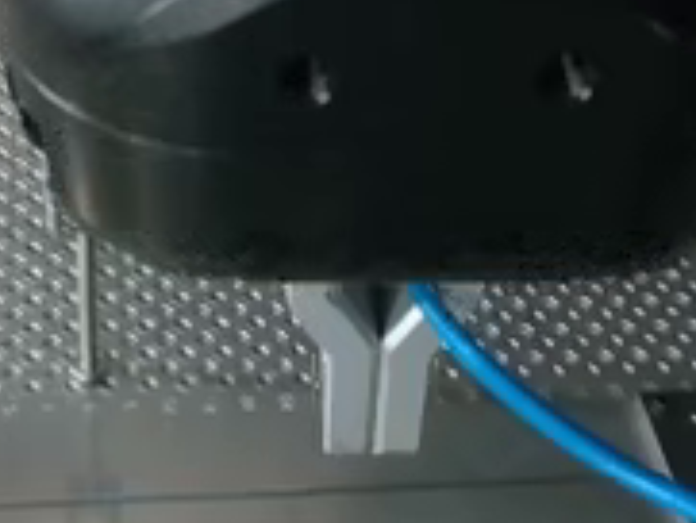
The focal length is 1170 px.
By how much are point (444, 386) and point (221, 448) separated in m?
0.127

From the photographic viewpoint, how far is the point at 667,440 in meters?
0.612

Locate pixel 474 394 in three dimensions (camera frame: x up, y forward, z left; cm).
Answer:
(-7.0, 61.9, -6.7)

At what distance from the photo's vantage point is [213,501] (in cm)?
54.9

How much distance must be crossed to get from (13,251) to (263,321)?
0.145m

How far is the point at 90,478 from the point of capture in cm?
54.8

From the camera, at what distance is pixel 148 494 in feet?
1.794

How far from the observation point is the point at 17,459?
21.58 inches

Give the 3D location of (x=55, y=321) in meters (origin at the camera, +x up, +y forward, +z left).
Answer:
(-0.031, 0.612, 0.155)

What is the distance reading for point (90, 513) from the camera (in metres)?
0.534

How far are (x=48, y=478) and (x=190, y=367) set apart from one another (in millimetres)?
98

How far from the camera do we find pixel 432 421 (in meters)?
0.604

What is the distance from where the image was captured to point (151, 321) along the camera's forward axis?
62.2 cm

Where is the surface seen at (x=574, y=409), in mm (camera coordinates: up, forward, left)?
(-79, 622, -120)

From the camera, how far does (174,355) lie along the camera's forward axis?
609 mm
